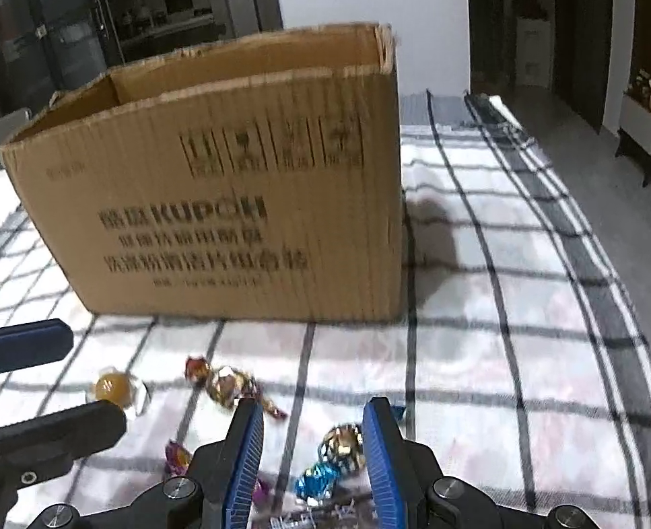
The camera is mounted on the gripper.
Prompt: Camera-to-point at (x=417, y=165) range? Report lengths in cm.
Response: approx. 40.3 cm

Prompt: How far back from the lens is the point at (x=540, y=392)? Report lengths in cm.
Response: approx. 19.5 cm

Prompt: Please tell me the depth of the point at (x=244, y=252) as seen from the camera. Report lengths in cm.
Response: approx. 22.1 cm

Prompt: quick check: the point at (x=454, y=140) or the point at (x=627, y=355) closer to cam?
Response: the point at (x=627, y=355)

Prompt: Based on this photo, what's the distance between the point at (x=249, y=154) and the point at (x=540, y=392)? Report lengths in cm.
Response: approx. 19.1 cm

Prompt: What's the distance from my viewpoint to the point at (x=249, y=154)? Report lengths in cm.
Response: approx. 18.0 cm

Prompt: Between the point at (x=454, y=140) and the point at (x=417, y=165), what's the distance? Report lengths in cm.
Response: approx. 8.2 cm

